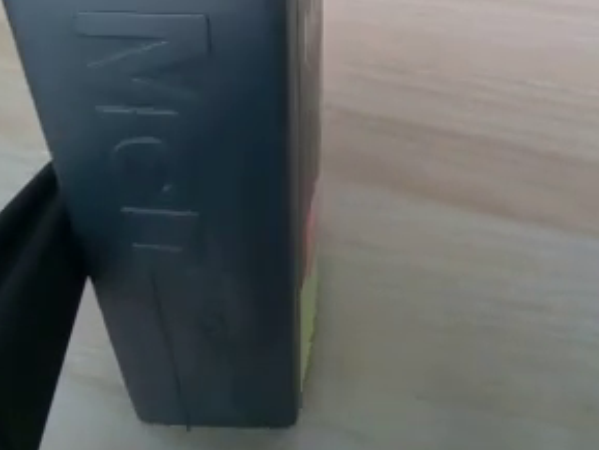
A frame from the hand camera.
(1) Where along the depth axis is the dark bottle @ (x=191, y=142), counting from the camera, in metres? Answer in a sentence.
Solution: From the lens, the dark bottle @ (x=191, y=142) is about 0.084 m away.
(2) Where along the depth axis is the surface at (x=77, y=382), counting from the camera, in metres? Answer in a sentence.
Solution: From the lens, the surface at (x=77, y=382) is about 0.145 m away.
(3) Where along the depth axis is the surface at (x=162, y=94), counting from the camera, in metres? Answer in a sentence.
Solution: From the lens, the surface at (x=162, y=94) is about 0.079 m away.
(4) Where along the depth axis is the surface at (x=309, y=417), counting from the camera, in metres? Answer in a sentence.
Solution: From the lens, the surface at (x=309, y=417) is about 0.139 m away.
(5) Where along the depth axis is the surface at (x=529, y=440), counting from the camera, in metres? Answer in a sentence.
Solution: From the lens, the surface at (x=529, y=440) is about 0.134 m away.
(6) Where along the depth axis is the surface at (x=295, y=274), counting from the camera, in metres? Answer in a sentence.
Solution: From the lens, the surface at (x=295, y=274) is about 0.103 m away.
